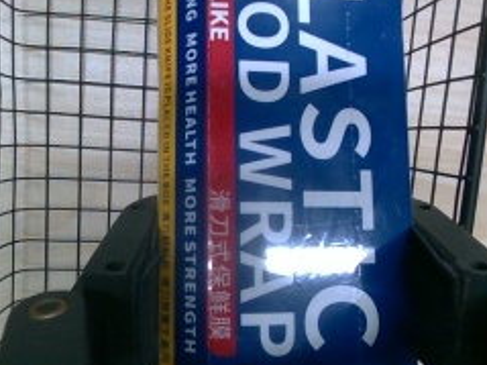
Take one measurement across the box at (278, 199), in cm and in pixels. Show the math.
Physical size: about 4.7 cm
Endpoints: (159, 199), (408, 199)
Size in the image = 408 - 159 = 249 px
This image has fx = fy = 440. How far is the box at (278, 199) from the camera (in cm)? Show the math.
Distance from the camera = focal length * physical size / size in the image = 440 * 4.7 / 249 = 8.3 cm
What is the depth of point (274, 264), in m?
0.08
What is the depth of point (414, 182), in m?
0.20
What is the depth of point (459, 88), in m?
0.19
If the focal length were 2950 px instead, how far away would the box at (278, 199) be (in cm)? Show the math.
Distance from the camera = focal length * physical size / size in the image = 2950 * 4.7 / 249 = 55.7 cm
